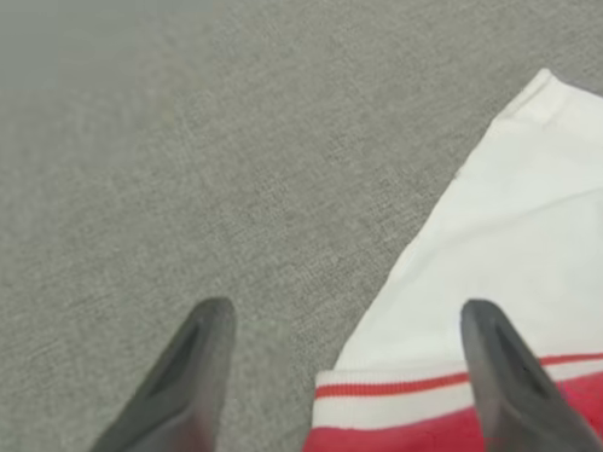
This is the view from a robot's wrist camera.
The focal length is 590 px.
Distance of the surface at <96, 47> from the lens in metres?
Approximately 0.262 m.
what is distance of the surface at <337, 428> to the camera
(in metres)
Approximately 0.133 m.
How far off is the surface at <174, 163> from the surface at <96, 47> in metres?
Approximately 0.088 m.
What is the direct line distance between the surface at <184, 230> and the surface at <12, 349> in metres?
Approximately 0.059 m.
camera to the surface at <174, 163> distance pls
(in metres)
Approximately 0.206 m.
